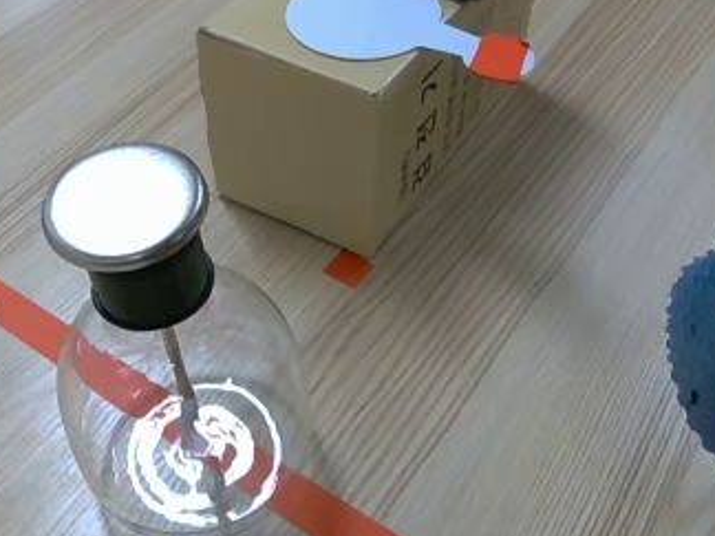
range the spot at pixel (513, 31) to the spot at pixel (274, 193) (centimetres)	15.9
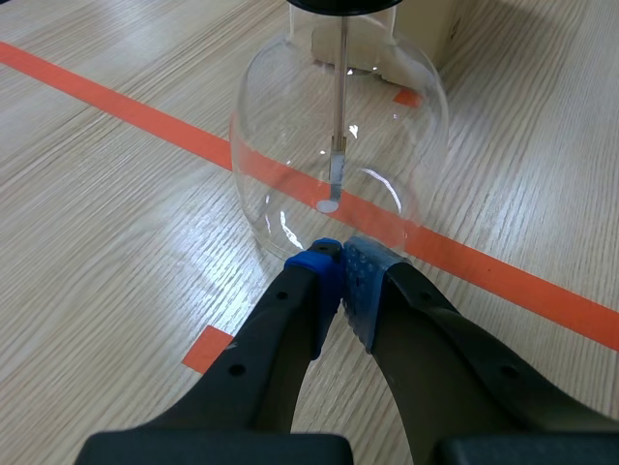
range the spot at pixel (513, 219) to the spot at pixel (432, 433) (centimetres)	16.1
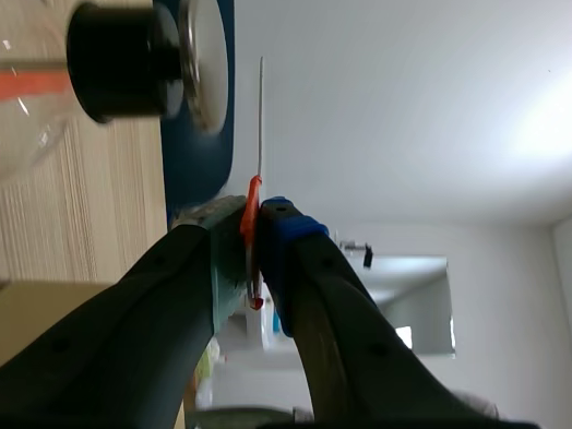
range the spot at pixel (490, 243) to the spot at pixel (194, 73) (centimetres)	278.6
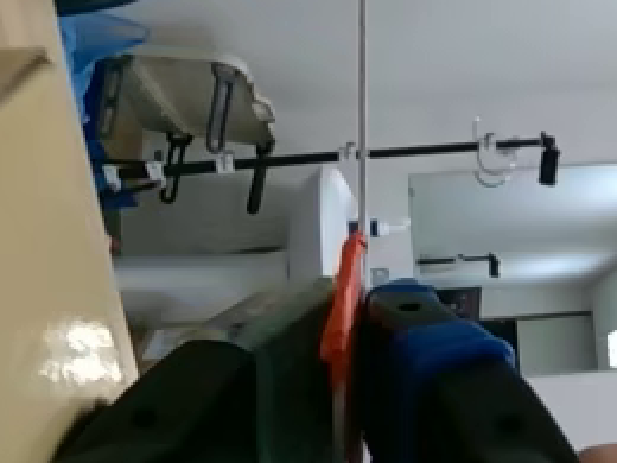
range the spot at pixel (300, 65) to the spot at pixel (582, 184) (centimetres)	90.8
